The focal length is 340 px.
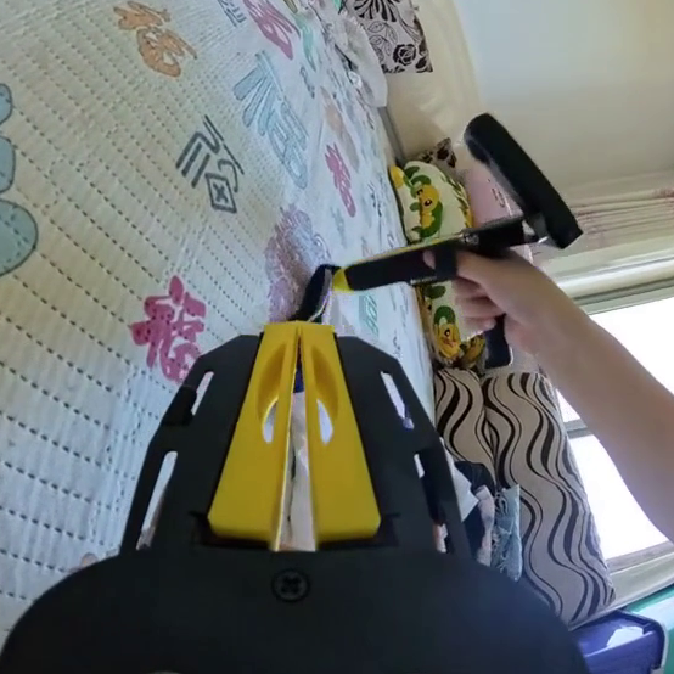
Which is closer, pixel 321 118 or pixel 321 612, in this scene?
pixel 321 612

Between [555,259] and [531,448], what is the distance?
1319 millimetres

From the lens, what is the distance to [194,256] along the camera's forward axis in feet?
0.66

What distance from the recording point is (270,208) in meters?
0.31

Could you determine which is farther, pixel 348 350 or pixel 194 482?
pixel 348 350

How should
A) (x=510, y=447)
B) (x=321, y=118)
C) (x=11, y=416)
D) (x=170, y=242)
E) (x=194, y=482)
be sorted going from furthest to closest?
(x=510, y=447) > (x=321, y=118) > (x=170, y=242) > (x=11, y=416) > (x=194, y=482)

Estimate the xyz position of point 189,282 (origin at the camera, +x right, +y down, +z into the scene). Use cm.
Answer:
(-9.0, -3.2, 19.3)

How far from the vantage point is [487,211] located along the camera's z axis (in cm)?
165.4

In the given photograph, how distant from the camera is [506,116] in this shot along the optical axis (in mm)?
1821

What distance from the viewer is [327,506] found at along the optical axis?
0.218ft

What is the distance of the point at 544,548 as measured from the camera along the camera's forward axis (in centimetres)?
109.4

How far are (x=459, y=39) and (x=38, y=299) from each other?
7.664 ft

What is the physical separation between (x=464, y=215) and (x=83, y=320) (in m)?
1.73

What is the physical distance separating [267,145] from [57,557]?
0.38 metres

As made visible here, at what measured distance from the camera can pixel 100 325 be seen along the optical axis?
0.438ft

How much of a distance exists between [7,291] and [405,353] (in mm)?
807

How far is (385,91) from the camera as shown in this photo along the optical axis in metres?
1.42

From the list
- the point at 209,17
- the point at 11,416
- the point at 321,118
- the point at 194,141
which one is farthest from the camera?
the point at 321,118

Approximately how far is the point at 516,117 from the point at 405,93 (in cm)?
77.0

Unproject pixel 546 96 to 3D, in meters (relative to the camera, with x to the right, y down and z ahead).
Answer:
(1.403, -1.505, 1.640)

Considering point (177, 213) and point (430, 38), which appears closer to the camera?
point (177, 213)

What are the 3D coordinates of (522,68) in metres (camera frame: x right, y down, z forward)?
(1.191, -1.604, 1.528)

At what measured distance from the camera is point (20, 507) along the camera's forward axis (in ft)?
0.27
